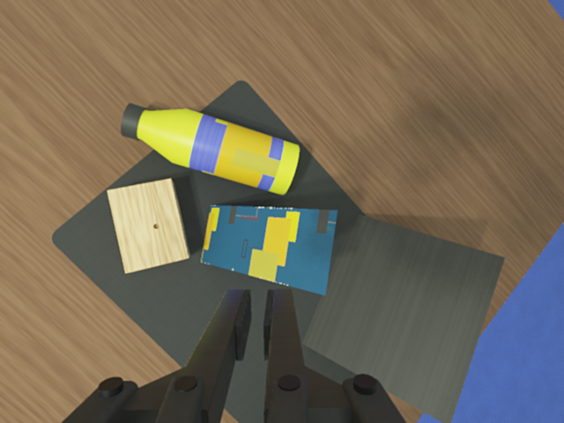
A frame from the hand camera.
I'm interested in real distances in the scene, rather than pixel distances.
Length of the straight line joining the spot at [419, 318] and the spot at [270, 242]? 0.159 meters.
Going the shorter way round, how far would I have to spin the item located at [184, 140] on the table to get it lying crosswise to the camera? 15°.
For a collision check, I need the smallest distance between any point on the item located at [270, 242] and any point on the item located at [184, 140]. 0.020 meters.
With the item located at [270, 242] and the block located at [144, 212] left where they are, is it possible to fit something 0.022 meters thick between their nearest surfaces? No.
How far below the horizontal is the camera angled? 77°.
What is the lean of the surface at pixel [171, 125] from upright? 68°.
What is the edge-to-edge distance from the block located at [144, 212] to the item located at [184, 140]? 0.016 meters.
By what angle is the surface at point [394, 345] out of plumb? 48°.
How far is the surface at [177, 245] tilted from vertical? 90°.
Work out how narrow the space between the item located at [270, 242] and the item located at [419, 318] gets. 0.050 meters.
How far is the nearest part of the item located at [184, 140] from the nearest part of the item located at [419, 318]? 0.087 meters.
